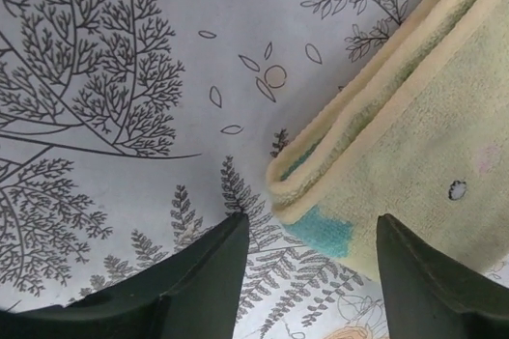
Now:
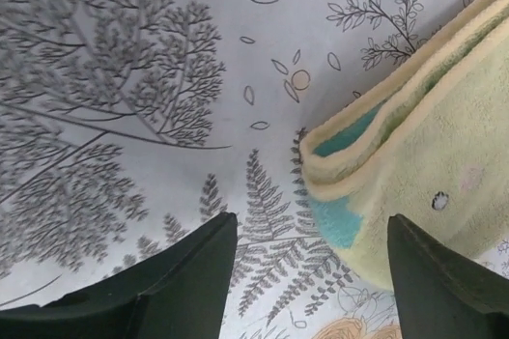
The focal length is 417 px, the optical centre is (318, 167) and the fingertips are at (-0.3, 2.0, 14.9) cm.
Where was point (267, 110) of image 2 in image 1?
[238, 112]
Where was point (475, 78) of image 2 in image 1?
[469, 56]
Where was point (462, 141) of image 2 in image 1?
[466, 127]
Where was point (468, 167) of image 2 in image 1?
[484, 147]
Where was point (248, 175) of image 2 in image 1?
[224, 184]
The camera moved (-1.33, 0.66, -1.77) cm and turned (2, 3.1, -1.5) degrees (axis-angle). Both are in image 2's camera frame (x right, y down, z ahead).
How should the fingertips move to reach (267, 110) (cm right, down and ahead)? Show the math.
In image 1: (238, 112)
Lens distortion: small
Without the rotation = (238, 112) rotated by (-2, -3.1, 1.5) degrees = (216, 124)
Shift in x = 216 − 267 = -51 px
Pixels from centre = 216 − 318 = -102 px
Depth = (focal length × move right − pixels from centre × move ahead) / shift = (417 × (-1.33) − (-102) × (-1.77)) / (-51) = (-554.61 − 180.54) / (-51) = -735.15 / (-51) = 14.4 cm
Right of the camera = (x − centre x) × depth / focal length = (267 − 318) × 14.4 / 417 = -1.8 cm
Down from the camera = (y − centre y) × depth / focal length = (110 − 167) × 14.4 / 417 = -2.0 cm
Offset = (right, down, depth) − fingertips = (-1.8, -2.0, 14.4) − (-0.3, 2.0, 14.9) = (-1.5, -4.0, -0.5) cm
Is that point where the fingertips would close? no
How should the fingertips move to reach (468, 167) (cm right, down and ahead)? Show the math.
In image 1: (484, 147)
Lens distortion: small
Without the rotation = (484, 147) rotated by (-2, -3.1, 1.5) degrees = (459, 166)
Shift in x = 459 − 468 = -9 px, too small to triangulate
Depth by eye ≈ 19.4 cm
Right of the camera = (x − centre x) × depth / focal length = (468 − 318) × 19.4 / 417 = 7.0 cm
Down from the camera = (y − centre y) × depth / focal length = (167 − 167) × 19.4 / 417 = 0.0 cm
Offset = (right, down, depth) − fingertips = (7.0, 0.0, 19.4) − (-0.3, 2.0, 14.9) = (7.3, -2.0, 4.5) cm
Is that point where the fingertips would close? no
